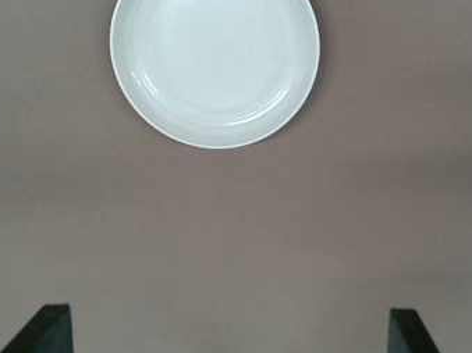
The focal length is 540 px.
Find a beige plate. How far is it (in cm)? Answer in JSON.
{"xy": [215, 45], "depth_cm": 52.7}
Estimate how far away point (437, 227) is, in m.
0.578
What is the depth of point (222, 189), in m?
0.579
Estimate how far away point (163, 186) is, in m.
0.581
